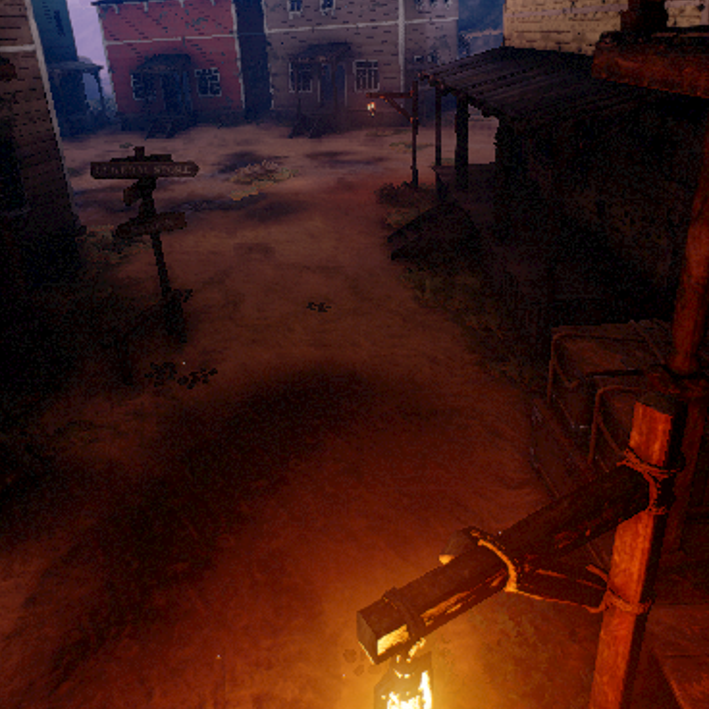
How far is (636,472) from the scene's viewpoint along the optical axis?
2904mm

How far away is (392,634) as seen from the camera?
2276 millimetres

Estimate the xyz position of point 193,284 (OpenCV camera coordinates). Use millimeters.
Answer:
(-3565, -1616, 13316)

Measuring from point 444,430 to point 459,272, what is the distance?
5.52 m

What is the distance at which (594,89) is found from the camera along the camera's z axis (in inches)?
329

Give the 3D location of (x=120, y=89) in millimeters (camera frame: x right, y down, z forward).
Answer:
(-13865, -15739, 34222)

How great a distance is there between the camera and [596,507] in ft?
9.00

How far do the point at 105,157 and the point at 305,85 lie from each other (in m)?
13.4

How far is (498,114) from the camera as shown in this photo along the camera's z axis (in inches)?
397

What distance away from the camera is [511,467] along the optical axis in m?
7.72

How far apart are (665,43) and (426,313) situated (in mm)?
8745

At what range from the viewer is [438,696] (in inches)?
210

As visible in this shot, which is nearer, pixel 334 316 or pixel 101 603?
pixel 101 603

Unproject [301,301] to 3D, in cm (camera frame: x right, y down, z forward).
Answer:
(-109, -114, 1231)

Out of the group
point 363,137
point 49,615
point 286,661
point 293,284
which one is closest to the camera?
point 286,661

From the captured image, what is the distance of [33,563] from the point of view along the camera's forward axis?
21.8ft

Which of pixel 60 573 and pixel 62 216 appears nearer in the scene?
pixel 60 573

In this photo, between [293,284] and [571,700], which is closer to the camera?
[571,700]

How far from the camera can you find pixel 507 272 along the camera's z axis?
11258mm

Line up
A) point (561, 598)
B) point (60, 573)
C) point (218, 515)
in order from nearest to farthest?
point (561, 598) < point (60, 573) < point (218, 515)

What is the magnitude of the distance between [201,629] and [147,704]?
747mm

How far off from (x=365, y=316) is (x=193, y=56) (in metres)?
28.3

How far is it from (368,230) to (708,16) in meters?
9.61
